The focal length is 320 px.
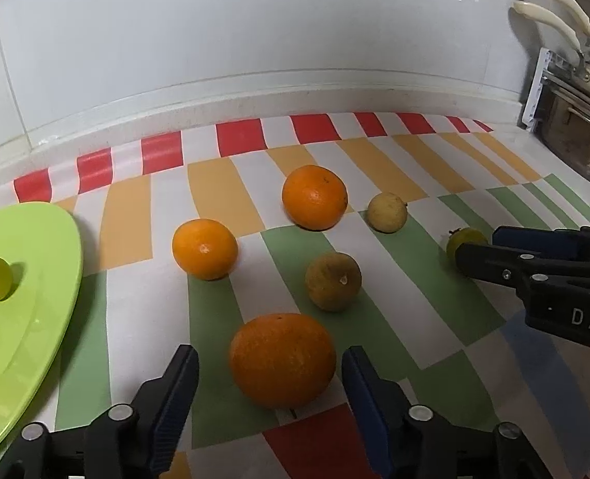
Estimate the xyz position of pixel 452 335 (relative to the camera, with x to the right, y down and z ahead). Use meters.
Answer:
(0.083, 0.048, 0.147)

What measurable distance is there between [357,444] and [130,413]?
89 mm

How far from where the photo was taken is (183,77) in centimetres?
25.6

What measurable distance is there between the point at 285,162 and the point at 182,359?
0.20 meters

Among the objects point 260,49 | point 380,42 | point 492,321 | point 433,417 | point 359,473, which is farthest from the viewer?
point 380,42

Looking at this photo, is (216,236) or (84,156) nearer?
(216,236)

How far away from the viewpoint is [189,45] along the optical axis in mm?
239

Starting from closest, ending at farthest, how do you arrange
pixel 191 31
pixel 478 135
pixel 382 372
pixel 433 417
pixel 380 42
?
pixel 433 417 → pixel 382 372 → pixel 191 31 → pixel 380 42 → pixel 478 135

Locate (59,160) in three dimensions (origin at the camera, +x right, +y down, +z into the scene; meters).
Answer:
(-0.215, -0.081, 0.231)

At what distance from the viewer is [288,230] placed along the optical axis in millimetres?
201

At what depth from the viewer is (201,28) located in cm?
23.2

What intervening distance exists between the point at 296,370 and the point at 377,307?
0.235ft

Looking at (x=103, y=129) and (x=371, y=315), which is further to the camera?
(x=103, y=129)

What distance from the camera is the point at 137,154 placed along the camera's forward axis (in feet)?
0.84

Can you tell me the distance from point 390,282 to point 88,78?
29.3 cm

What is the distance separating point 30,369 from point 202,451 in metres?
0.09

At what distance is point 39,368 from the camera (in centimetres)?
9.9

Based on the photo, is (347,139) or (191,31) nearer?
(191,31)

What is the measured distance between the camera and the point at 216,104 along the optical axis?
0.27 m

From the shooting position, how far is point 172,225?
20.2 cm

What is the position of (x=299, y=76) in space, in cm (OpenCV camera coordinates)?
(0.7, -16.9, 30.0)

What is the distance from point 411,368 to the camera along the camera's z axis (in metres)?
0.13

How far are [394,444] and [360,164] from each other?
0.24 m
